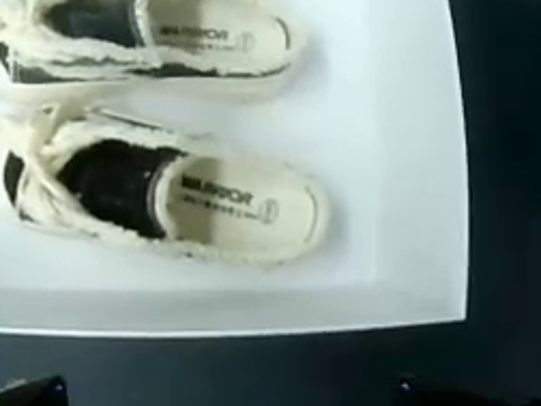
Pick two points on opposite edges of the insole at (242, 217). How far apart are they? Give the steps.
Physical span ≈ 6.6 cm
Edges: (234, 252), (257, 161)
Span in pixels = √((257 − 234)² + (252 − 161)²) = 94 px
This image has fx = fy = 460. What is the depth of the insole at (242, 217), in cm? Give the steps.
Depth = focal length × physical span ÷ span in pixels = 460 × 6.6 ÷ 94 = 32.3 cm
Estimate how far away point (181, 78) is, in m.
0.303
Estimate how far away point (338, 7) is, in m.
0.339
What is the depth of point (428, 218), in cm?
25.1
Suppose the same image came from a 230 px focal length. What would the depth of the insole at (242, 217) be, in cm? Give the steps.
Depth = focal length × physical span ÷ span in pixels = 230 × 6.6 ÷ 94 = 16.1 cm
